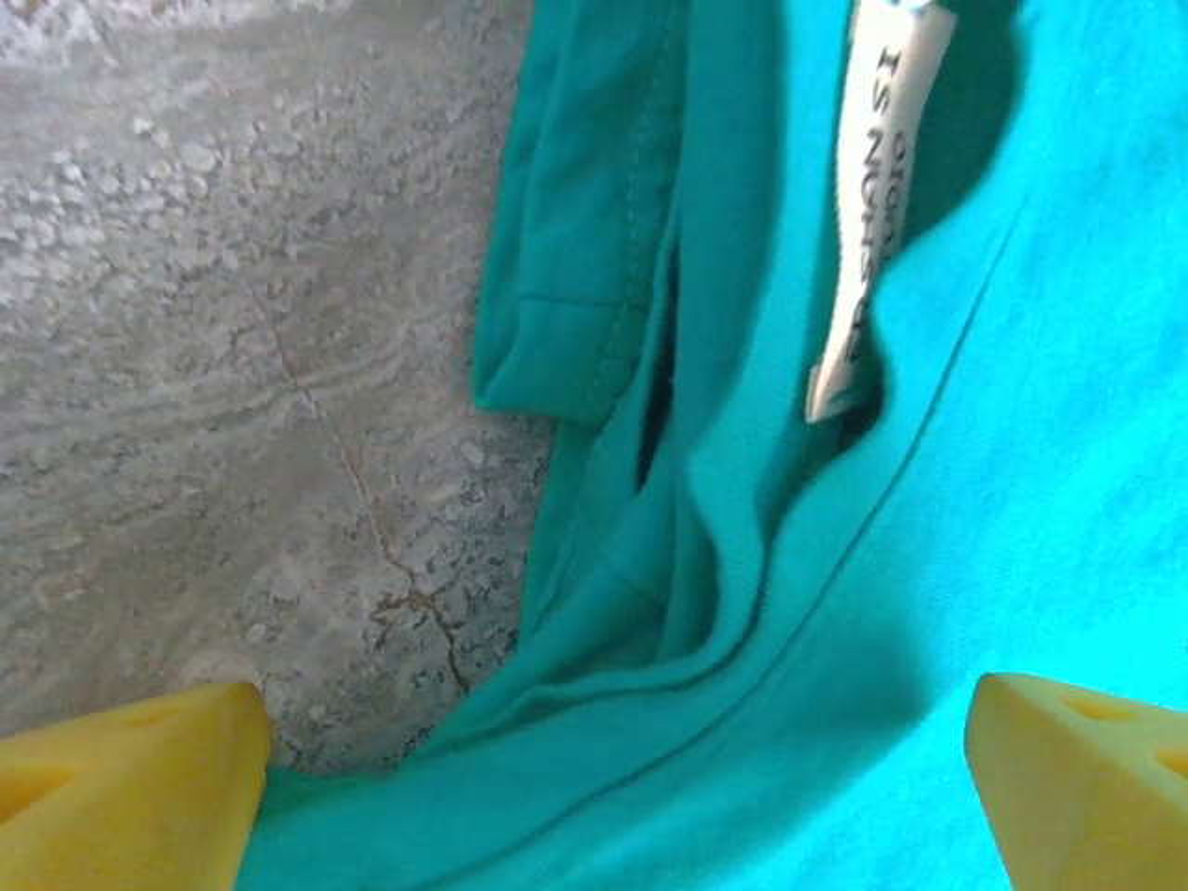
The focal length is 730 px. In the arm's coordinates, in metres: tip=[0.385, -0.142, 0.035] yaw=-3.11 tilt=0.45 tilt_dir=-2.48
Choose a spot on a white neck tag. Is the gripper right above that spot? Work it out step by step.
White neck tag: pixel (873, 206)
Going straight down, the gripper lands at: (613, 720)
Error right in the image ~ 0.020 m
Error up in the image ~ 0.060 m
Image right, in the arm's axes = (cos(yaw), sin(yaw)) = (cos(-3.11), sin(-3.11)) = (-1.000, -0.032)
Image up, in the arm's axes = (-sin(yaw), cos(yaw)) = (0.032, -1.000)
Move = error right * image right + error up * image up = 0.020 * (-1.000, -0.032) + 0.060 * (0.032, -1.000) = (-0.018, -0.061) m
Goal = tip + move = (0.385, -0.142) + (-0.018, -0.061) = (0.367, -0.203) m
Distance to move = sqrt((-0.018)**2 + (-0.061)**2) = 0.064 m
Lined up (within 0.02 m)? 0.064 >= 0.02, so no
